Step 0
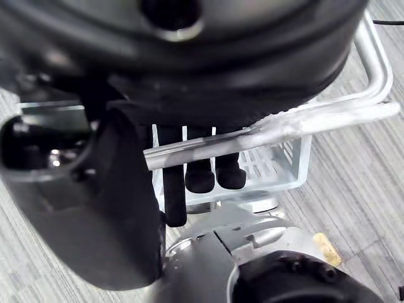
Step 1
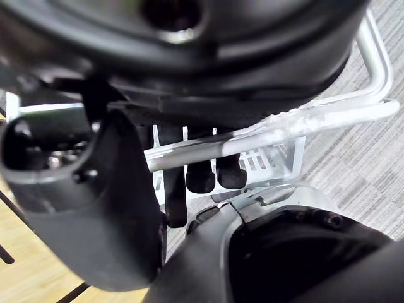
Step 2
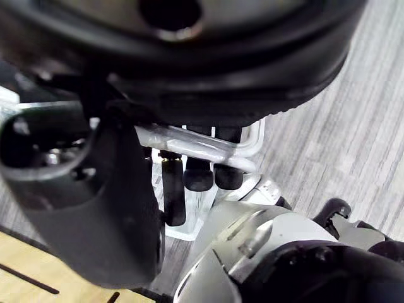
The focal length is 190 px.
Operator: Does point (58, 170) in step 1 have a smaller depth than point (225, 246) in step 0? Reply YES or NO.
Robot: YES.
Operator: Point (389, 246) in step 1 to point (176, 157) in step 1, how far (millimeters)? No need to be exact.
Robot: 93 millimetres.
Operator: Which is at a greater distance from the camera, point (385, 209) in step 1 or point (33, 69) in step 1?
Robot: Point (385, 209) in step 1.
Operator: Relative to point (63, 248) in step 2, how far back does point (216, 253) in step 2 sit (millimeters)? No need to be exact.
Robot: 79 millimetres.
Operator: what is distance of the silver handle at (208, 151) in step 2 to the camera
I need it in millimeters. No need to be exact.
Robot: 94 millimetres.
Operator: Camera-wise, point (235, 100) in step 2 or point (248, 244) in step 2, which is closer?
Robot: Point (235, 100) in step 2.
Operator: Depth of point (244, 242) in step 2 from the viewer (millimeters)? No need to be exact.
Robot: 115 millimetres.
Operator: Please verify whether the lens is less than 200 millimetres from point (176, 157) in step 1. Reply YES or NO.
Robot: YES.
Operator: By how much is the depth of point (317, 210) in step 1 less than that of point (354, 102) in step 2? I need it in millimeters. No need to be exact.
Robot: 492 millimetres.
